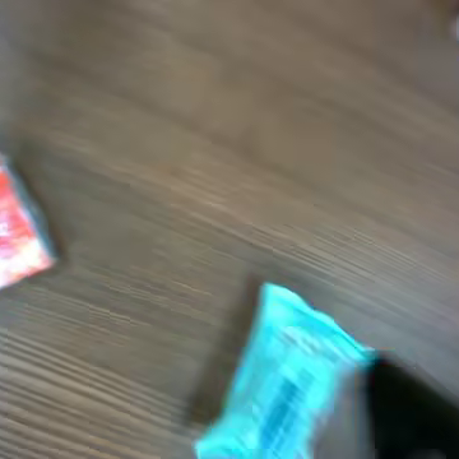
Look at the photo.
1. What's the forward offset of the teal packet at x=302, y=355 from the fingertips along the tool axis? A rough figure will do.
approximately 14 centimeters
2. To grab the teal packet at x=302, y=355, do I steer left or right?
right
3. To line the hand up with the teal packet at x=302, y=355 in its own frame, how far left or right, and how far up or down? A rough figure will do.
right by 9 centimeters / down by 12 centimeters
